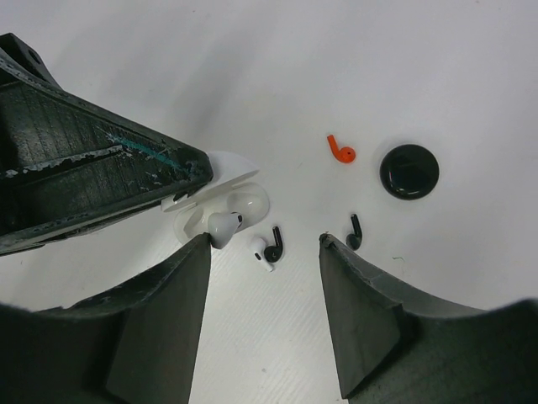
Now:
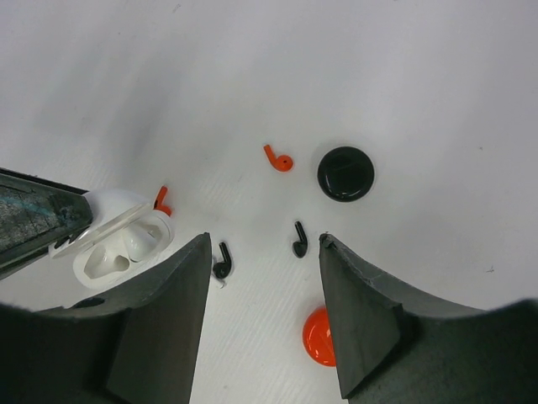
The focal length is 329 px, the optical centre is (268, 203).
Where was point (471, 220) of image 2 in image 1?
[533, 233]
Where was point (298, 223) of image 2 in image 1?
[354, 216]
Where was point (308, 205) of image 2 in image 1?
[366, 199]
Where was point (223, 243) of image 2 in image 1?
[276, 227]
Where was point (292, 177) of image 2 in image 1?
[353, 169]
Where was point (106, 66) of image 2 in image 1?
[178, 42]
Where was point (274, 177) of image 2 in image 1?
[335, 167]
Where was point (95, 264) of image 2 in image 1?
[192, 225]
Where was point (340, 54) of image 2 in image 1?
[413, 52]
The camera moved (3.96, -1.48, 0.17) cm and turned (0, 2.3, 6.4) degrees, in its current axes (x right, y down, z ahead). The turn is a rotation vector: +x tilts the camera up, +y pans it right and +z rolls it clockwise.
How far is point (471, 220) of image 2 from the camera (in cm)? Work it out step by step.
In image 1: (533, 233)
Lens distortion: small
Without the rotation = (533, 233) rotated by (0, -2.3, -6.4) degrees = (514, 204)
Disparity in x = 514 - 471 = 43 px
Pixels from centre = 514 - 268 = 246 px
Depth = (focal length * move right - pixels from centre * move ahead) / disparity = (329 * 3.96 - 246 * 0.17) / 43 = (1302.84 - 41.82) / 43 = 1261.02 / 43 = 29.3 cm
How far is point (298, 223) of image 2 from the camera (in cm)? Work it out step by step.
In image 1: (354, 216)
Lens distortion: small
Without the rotation = (354, 216) rotated by (0, -2.3, -6.4) degrees = (341, 207)
Disparity in x = 341 - 298 = 43 px
Pixels from centre = 341 - 268 = 73 px
Depth = (focal length * move right - pixels from centre * move ahead) / disparity = (329 * 3.96 - 73 * 0.17) / 43 = (1302.84 - 12.41) / 43 = 1290.43 / 43 = 30.0 cm
